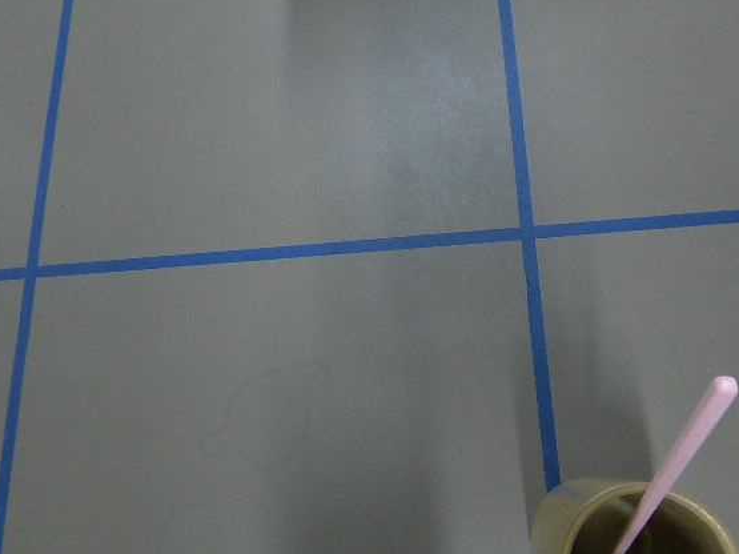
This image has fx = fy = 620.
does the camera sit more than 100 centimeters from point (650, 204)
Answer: No.
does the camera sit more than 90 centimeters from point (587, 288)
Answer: No.
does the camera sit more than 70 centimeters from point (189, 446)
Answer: No.
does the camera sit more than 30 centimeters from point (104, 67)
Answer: Yes.
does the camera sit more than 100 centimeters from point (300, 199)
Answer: No.
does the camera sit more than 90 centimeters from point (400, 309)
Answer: No.
